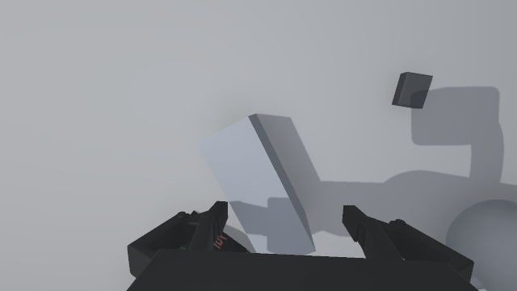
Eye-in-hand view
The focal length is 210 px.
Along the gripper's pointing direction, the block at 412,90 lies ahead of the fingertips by 4.1 centimetres.
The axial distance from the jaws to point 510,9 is 5.0 centimetres.
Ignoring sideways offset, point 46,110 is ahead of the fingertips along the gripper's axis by 6.0 centimetres.
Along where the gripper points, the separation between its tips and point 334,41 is 5.3 centimetres.
